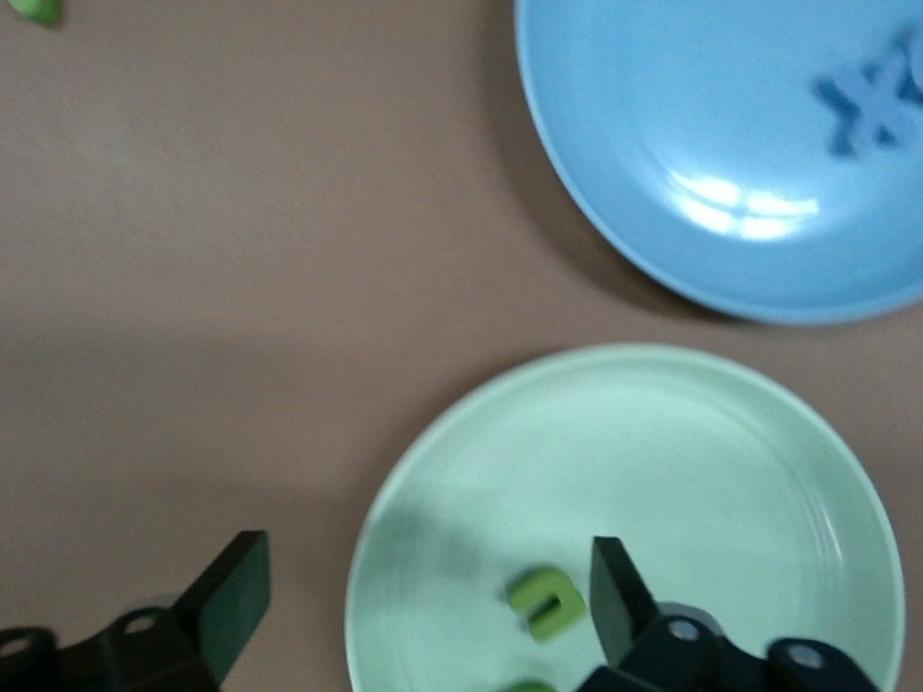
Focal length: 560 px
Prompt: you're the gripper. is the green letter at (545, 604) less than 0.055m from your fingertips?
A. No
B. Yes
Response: A. No

